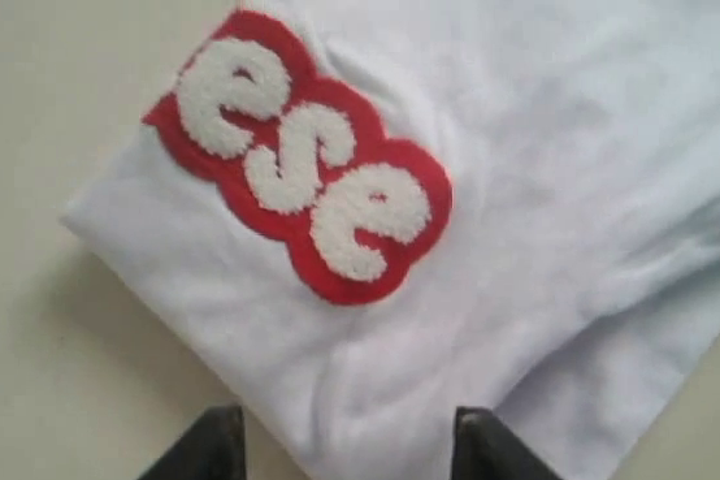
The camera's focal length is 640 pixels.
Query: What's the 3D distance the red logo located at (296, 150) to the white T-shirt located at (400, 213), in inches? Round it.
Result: 2 inches.
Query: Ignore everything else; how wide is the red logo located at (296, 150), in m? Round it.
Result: 0.07 meters.
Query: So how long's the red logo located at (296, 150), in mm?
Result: 131 millimeters.
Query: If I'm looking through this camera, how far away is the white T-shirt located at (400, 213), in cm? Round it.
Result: 27 centimeters.
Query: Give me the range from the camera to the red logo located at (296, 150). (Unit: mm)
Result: 273 millimeters.
